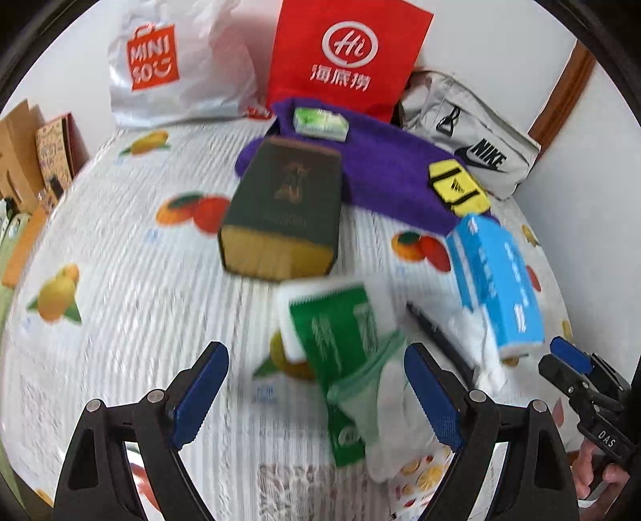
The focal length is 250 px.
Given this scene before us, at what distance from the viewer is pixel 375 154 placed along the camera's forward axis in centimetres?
34.1

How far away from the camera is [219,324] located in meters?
0.171

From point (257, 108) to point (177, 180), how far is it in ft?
0.714

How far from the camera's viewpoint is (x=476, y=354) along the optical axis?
0.588 ft

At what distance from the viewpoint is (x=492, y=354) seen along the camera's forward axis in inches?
6.71

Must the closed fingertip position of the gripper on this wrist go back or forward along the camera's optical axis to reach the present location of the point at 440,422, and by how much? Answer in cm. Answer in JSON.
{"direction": "back", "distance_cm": 6.1}

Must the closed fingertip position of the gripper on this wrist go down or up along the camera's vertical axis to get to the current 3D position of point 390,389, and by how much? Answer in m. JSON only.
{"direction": "down", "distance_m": 0.036}

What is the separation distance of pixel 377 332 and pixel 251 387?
94mm

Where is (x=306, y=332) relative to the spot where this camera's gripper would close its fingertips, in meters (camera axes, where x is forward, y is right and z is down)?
(0.015, -0.006, -0.002)

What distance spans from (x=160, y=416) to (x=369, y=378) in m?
0.119

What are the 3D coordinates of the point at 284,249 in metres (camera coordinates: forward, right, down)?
(0.157, -0.021, -0.019)

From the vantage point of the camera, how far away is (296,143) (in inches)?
7.94

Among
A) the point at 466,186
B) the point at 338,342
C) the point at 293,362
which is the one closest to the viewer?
the point at 338,342

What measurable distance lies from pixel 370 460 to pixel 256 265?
163mm

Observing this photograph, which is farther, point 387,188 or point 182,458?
point 387,188

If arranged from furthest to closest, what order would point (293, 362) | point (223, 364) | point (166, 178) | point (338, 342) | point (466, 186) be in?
point (466, 186) > point (166, 178) > point (293, 362) > point (338, 342) > point (223, 364)

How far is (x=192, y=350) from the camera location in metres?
0.155

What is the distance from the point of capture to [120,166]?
22.4 cm

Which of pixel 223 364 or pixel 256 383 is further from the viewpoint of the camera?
pixel 256 383

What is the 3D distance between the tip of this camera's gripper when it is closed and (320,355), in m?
0.018

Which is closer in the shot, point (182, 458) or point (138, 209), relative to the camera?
point (182, 458)

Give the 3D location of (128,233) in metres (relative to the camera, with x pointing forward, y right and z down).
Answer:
(0.186, -0.184, -0.044)

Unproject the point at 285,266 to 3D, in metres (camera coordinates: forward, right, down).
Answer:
(0.174, -0.022, -0.008)

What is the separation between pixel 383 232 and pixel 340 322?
14.4 cm

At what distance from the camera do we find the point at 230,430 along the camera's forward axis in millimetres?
134

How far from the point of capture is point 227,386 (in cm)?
15.0

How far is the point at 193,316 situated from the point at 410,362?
15.2 cm
